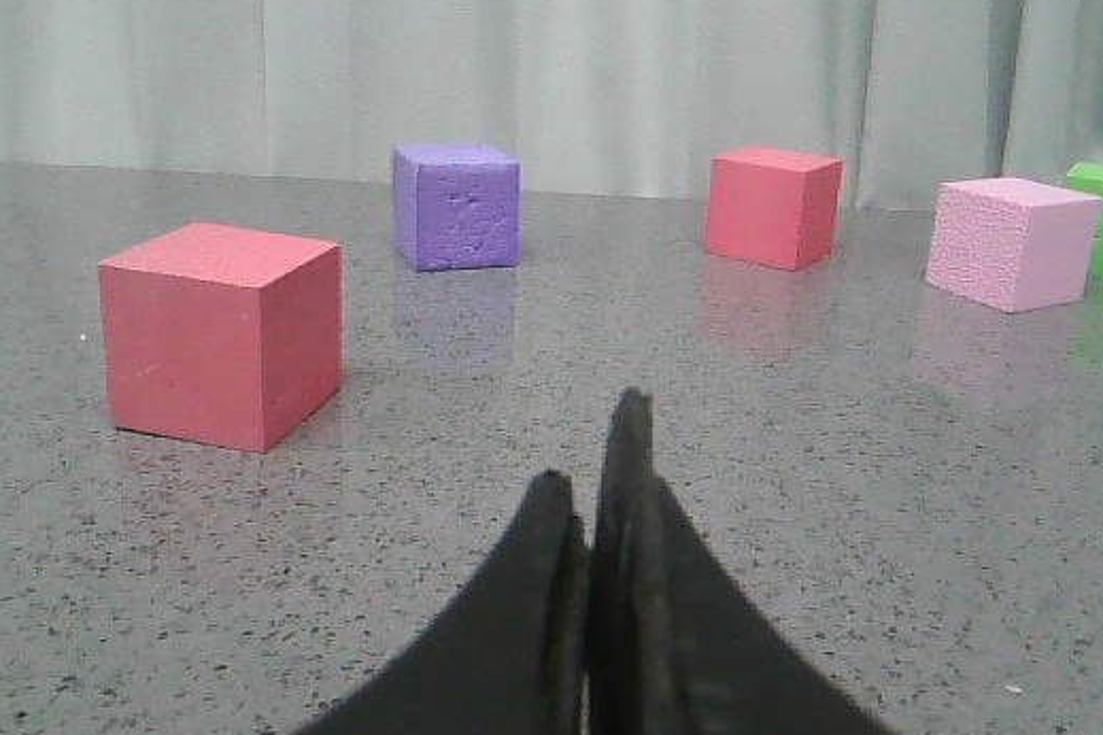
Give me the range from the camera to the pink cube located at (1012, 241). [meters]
0.560

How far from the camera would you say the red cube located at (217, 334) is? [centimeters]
35.2

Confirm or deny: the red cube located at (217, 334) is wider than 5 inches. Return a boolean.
False

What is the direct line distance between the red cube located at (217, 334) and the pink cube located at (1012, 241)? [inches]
16.0

